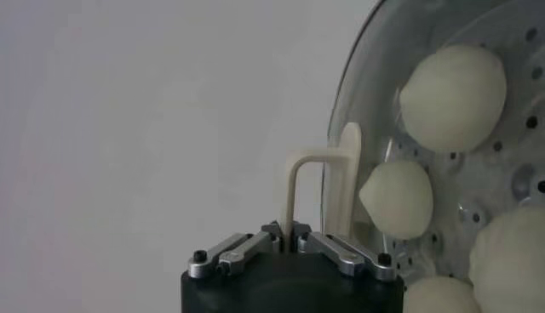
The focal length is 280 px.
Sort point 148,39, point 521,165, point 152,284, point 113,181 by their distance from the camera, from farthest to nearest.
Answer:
point 152,284 > point 113,181 > point 148,39 > point 521,165

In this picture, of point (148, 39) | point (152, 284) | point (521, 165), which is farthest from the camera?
point (152, 284)

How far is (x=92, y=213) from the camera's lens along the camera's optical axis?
1.583ft

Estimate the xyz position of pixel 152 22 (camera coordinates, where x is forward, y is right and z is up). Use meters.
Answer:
(0.419, -0.182, 0.204)

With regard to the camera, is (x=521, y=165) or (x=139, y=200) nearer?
(x=521, y=165)

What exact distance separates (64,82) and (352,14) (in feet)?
1.521

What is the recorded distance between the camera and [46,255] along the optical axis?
0.499 metres

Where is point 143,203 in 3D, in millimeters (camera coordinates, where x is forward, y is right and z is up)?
(487, -227, -81)

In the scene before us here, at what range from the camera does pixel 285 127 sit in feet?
1.576

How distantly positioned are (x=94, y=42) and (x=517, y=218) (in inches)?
20.50

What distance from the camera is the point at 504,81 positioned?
17.4 cm

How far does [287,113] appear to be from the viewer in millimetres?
475

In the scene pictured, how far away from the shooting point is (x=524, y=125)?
0.531 ft

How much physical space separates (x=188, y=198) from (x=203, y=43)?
0.259 m

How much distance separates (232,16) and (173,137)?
0.214m

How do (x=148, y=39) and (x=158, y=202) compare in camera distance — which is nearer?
(x=148, y=39)

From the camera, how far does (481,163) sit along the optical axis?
188 mm

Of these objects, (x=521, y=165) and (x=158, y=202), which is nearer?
(x=521, y=165)

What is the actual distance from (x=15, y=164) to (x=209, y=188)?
1.017ft

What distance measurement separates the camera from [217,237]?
1.705 ft

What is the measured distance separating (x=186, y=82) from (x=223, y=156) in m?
0.134

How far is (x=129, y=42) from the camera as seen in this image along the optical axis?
422 mm

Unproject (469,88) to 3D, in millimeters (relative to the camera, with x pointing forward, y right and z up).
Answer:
(177, 125, 44)
